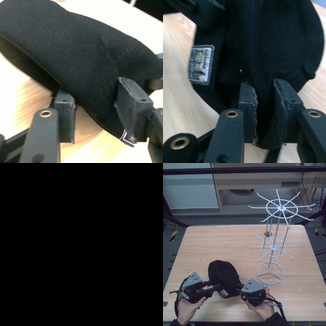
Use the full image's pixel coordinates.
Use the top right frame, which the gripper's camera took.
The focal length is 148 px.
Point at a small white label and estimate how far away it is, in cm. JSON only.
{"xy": [201, 64], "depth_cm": 10.8}
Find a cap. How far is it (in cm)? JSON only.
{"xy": [270, 41], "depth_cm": 11.1}
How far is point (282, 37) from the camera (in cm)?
11.9
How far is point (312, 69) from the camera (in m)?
0.130
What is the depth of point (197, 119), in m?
0.190
